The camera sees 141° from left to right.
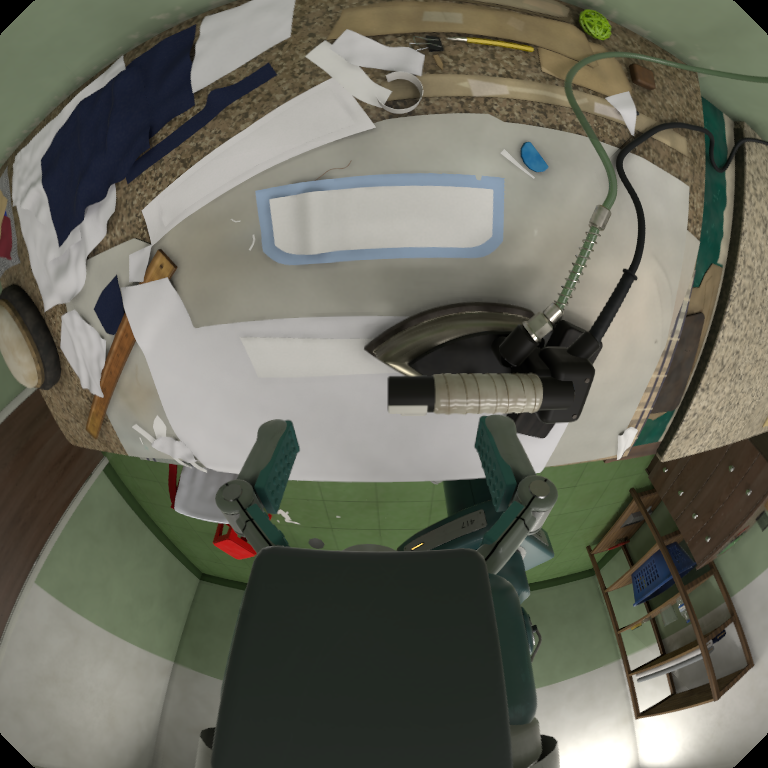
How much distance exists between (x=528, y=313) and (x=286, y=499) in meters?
1.83

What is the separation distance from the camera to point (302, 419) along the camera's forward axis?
425mm

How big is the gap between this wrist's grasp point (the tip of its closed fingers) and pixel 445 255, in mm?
249

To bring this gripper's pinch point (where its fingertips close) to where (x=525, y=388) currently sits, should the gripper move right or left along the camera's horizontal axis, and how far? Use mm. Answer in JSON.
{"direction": "right", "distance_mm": 120}

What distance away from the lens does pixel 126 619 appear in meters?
1.46

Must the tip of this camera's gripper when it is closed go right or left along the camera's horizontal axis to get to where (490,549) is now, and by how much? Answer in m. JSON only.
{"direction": "right", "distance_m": 0.027}

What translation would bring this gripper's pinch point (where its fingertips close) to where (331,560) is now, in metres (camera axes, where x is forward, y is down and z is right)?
(-0.084, 0.004, -0.007)

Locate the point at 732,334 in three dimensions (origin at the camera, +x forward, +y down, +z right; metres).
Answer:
(0.346, -0.102, 0.717)

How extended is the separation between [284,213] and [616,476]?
2367mm

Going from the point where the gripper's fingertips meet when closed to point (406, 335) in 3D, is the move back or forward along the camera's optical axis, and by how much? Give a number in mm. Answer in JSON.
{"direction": "forward", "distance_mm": 209}

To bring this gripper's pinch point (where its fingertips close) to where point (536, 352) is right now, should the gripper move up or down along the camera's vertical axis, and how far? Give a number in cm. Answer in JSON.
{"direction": "up", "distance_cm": 5.1}

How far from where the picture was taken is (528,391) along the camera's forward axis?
0.813 feet

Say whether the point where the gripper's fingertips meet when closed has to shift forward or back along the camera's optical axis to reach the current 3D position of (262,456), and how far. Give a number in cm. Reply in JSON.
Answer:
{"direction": "back", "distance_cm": 2.1}

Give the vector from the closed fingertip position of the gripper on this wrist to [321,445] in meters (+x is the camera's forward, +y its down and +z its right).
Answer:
(0.332, 0.072, -0.093)

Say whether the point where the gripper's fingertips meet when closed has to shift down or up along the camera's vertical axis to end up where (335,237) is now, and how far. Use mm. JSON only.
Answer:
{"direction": "up", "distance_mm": 169}

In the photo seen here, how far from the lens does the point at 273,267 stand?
31.4cm

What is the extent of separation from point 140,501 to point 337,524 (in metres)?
1.83

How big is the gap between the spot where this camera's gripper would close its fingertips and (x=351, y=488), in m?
1.69

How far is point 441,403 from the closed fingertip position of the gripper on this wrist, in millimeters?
141

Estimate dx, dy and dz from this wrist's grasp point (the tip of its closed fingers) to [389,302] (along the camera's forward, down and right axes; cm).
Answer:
(21.7, -10.8, 0.5)
